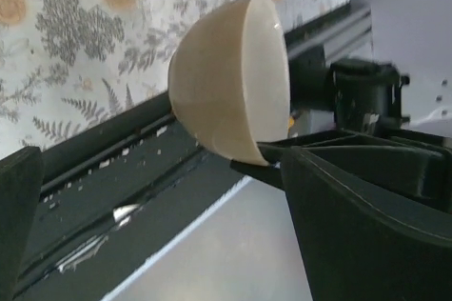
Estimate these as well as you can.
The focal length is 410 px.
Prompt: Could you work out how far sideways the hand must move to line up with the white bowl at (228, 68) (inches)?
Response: Right: 1.4 inches.

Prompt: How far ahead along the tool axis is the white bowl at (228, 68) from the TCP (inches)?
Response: 3.2 inches.

